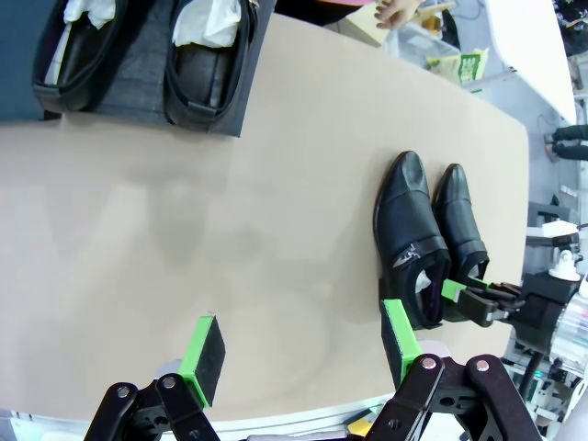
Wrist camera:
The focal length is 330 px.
Tell me if the spot at pixel (x=360, y=423) is beyond 2000 millimeters from the camera. True or false? Answer: false
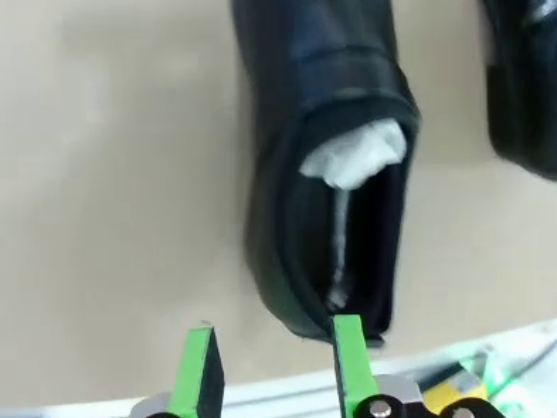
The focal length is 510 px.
Tell me if the spot at pixel (x=116, y=217) is beyond 100 millimeters from the camera. True or false? Answer: true
